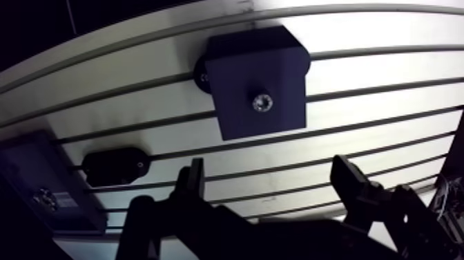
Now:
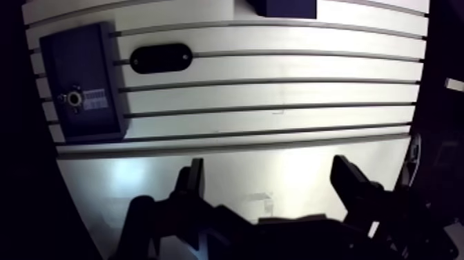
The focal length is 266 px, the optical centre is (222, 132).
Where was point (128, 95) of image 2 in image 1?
[96, 194]
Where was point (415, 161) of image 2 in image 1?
[438, 211]
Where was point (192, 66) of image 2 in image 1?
[152, 168]
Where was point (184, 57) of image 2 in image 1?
[139, 164]
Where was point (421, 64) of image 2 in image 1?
[458, 112]
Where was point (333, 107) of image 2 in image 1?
hidden
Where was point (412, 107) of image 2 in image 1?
[442, 159]
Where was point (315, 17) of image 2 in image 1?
[304, 126]
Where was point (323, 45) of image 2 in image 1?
[324, 123]
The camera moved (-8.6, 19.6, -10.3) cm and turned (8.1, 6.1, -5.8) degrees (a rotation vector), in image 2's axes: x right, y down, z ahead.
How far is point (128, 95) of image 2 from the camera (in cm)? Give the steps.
Same point in image 1: (96, 194)
Lens distortion: too large to triangulate
Depth by eye ≈ 44.6 cm
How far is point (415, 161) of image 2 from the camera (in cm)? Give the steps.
Same point in image 1: (438, 211)
Lens distortion: too large to triangulate
Depth by eye ≈ 52.0 cm
